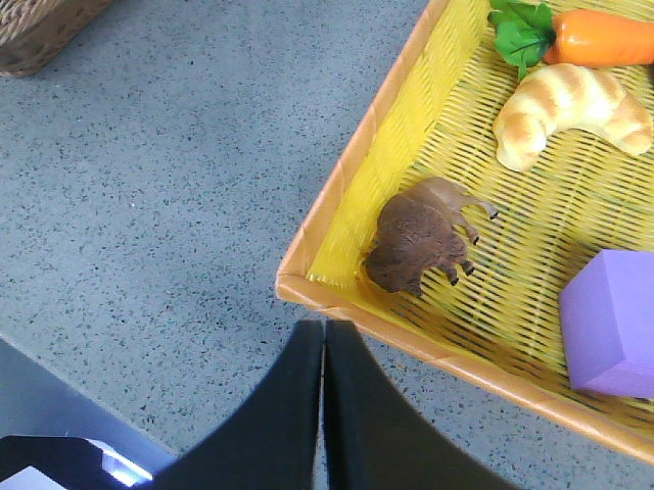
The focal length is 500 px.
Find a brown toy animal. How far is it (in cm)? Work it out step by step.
Location: (419, 240)
Opposite edges: (378, 218), (467, 256)
Apparent span = sqrt((467 - 378)^2 + (256 - 218)^2) = 97 px
True span: about 5.6 cm
Depth = focal length * true span / apparent span = 500 * 5.6 / 97 = 28.9 cm
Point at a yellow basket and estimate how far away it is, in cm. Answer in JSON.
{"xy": [358, 204], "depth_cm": 28.2}
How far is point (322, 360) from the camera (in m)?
0.094
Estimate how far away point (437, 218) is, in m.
0.294
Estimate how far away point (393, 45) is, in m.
0.407
